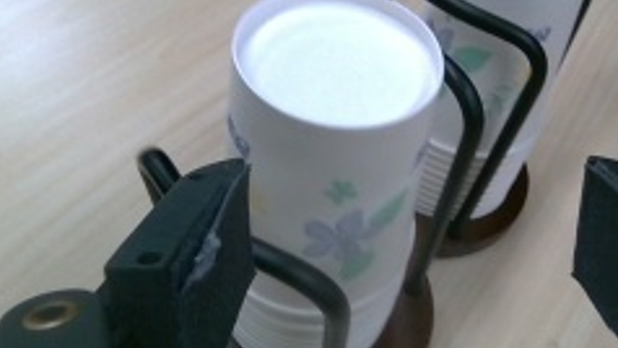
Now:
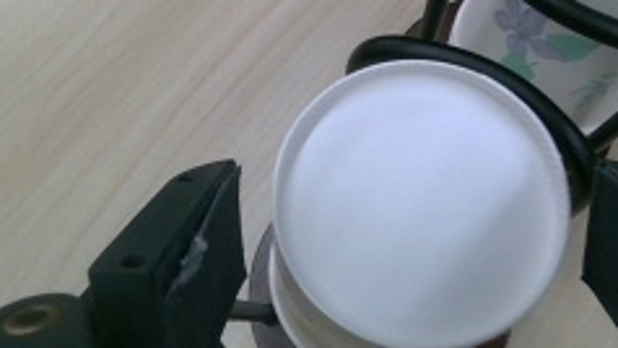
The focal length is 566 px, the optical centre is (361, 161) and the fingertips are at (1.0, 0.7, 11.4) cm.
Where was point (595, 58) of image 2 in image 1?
[490, 68]
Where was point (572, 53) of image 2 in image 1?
[473, 63]
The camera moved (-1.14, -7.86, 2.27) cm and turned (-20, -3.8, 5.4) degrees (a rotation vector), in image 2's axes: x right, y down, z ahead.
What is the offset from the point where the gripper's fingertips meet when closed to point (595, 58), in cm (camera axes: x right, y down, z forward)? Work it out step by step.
Same point in image 1: (490, 68)
Lens distortion: small
Without the rotation = (490, 68) rotated by (20, 3.8, -5.4) degrees = (530, -177)
Parallax in y = -177 - 58 = -235 px
Pixels from centre = -177 - 161 = -338 px
Depth = (focal length · move down - pixels from centre · move ahead) / parallax = (566 · (-7.86) - (-338) · 2.27) / (-235) = (-4448.76 - (-767.26)) / (-235) = -3681.5 / (-235) = 15.7 cm
Right of the camera = (x - centre x) · depth / focal length = (595 - 361) · 15.7 / 566 = 6.5 cm
Down from the camera = (y - centre y) · depth / focal length = (58 - 161) · 15.7 / 566 = -2.9 cm
Offset = (right, down, depth) - fingertips = (6.5, -2.9, 15.7) - (1.0, 0.7, 11.4) = (5.5, -3.6, 4.3) cm
Would the fingertips close on that exact spot? no
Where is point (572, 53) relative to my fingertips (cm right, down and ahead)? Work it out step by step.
Same point in image 1: (473, 63)
Lens distortion: small
Without the rotation = (473, 63) rotated by (20, 3.8, -5.4) degrees = (510, -182)
Parallax in y = -182 - 53 = -235 px
Pixels from centre = -182 - 161 = -343 px
Depth = (focal length · move down - pixels from centre · move ahead) / parallax = (566 · (-7.86) - (-343) · 2.27) / (-235) = (-4448.76 - (-778.61)) / (-235) = -3670.15 / (-235) = 15.6 cm
Right of the camera = (x - centre x) · depth / focal length = (572 - 361) · 15.6 / 566 = 5.8 cm
Down from the camera = (y - centre y) · depth / focal length = (53 - 161) · 15.6 / 566 = -3.0 cm
Offset = (right, down, depth) - fingertips = (5.8, -3.0, 15.6) - (1.0, 0.7, 11.4) = (4.8, -3.7, 4.2) cm
Would the fingertips close on that exact spot? no
